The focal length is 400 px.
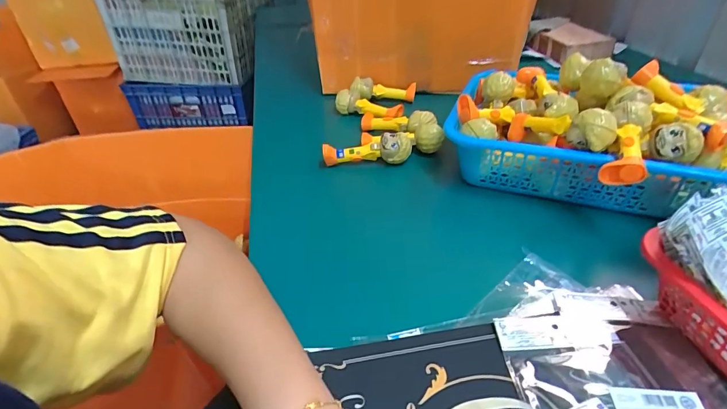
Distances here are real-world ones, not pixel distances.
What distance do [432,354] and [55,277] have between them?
0.27 m

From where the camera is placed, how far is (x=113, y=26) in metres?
2.11

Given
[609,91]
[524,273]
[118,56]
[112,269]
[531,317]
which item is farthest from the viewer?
[118,56]

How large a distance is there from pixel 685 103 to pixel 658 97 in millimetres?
26

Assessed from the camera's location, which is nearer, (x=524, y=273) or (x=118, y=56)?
(x=524, y=273)

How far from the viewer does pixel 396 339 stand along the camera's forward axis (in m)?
0.35

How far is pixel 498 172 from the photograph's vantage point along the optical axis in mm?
501

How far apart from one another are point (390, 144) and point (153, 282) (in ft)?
1.20

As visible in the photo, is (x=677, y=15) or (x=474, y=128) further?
(x=677, y=15)

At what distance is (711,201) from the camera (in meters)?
0.33

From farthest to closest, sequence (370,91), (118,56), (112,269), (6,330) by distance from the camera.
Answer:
(118,56)
(370,91)
(112,269)
(6,330)

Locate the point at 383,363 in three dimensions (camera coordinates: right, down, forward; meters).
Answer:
(0.017, 0.132, 0.329)

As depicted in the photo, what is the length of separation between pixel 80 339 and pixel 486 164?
1.433 ft

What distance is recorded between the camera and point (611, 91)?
1.555 ft

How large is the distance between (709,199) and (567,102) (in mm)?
205

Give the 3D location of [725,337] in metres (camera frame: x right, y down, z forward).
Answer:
(0.263, 0.097, 0.288)

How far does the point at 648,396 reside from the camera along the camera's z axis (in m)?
0.29

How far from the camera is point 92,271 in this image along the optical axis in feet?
0.81

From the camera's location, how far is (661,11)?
0.94 m

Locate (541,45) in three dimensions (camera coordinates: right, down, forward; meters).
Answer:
(0.456, -0.409, 1.018)

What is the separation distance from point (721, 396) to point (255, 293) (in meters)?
0.37

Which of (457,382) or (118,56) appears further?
(118,56)

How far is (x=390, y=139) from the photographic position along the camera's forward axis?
1.854 ft
